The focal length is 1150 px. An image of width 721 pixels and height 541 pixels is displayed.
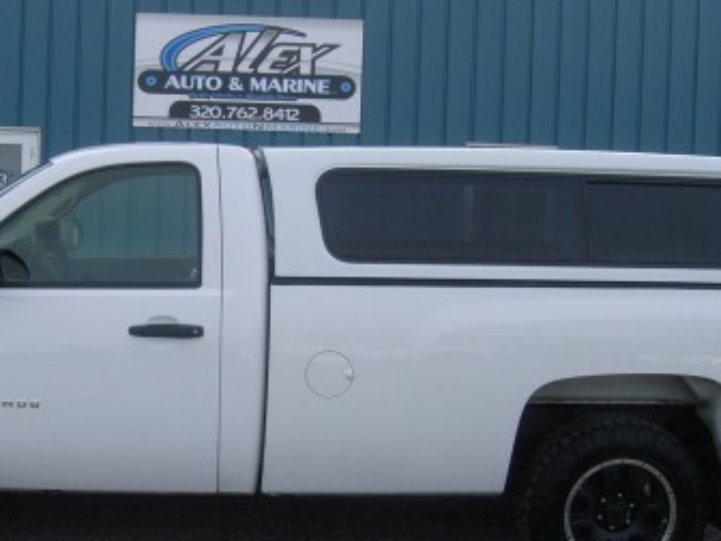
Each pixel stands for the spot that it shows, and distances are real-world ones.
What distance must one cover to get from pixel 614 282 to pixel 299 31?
7014 millimetres

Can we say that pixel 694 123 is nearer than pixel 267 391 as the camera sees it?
No

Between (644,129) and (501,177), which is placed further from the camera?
(644,129)

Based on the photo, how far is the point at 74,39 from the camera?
10990 millimetres

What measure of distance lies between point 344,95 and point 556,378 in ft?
22.9

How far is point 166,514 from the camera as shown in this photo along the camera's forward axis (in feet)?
19.0

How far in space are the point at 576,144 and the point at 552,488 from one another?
716cm

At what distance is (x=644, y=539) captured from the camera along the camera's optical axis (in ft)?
16.1

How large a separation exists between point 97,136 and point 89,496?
18.9 feet

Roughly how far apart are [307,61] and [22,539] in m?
6.86

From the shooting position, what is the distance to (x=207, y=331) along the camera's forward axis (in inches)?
177

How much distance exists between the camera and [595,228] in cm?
488

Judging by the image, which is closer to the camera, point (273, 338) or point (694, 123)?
point (273, 338)

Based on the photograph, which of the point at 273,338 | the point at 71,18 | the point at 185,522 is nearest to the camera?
the point at 273,338

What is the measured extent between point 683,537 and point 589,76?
24.0 feet

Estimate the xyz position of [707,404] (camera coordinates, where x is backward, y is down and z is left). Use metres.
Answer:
(-4.99, 0.56, -1.45)

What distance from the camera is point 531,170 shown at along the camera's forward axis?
193 inches

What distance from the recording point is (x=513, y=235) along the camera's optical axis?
4.83 metres

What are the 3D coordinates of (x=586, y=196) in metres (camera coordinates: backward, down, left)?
(-4.92, -0.31, -0.94)

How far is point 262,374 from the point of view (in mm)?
4533

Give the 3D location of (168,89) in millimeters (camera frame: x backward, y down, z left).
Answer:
(-11092, -1768, 1870)

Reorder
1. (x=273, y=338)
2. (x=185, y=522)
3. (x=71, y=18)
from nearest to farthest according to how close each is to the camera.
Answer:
(x=273, y=338), (x=185, y=522), (x=71, y=18)

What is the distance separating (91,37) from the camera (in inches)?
433
